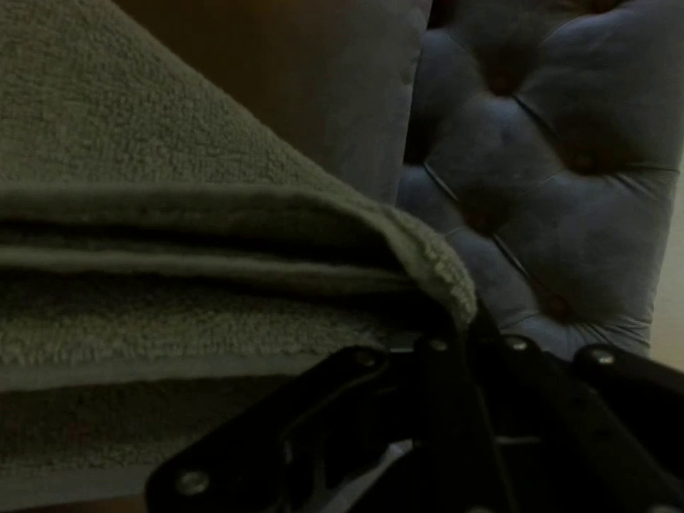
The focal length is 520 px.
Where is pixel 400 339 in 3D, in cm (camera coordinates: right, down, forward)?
(1.6, 2.3, 14.5)

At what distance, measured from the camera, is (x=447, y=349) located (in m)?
0.12

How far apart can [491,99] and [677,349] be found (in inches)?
46.99

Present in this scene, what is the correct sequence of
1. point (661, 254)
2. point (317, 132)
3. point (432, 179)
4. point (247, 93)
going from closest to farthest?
1. point (247, 93)
2. point (317, 132)
3. point (661, 254)
4. point (432, 179)

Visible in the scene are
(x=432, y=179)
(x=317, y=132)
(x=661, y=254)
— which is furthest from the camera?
(x=432, y=179)

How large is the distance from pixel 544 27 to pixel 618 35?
7.6 centimetres

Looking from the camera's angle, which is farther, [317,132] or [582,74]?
[582,74]

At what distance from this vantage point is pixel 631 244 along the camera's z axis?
1.711 feet

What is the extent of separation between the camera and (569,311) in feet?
1.81

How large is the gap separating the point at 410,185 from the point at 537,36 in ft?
0.70

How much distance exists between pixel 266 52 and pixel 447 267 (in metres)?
0.29

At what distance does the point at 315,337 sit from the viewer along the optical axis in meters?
0.14

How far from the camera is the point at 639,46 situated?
1.652 ft

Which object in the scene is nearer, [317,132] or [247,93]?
[247,93]

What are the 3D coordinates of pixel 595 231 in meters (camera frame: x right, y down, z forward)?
(0.262, -0.025, 0.535)

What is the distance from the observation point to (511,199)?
58.0 centimetres

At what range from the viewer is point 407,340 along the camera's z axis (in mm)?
146

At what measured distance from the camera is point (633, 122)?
0.51 m

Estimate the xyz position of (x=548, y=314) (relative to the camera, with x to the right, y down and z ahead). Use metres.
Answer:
(0.227, 0.064, 0.567)

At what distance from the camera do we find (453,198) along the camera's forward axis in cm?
62.1

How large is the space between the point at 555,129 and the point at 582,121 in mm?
28

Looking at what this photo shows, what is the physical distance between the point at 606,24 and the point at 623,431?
547 mm

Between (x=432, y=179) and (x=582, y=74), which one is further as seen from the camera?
(x=432, y=179)
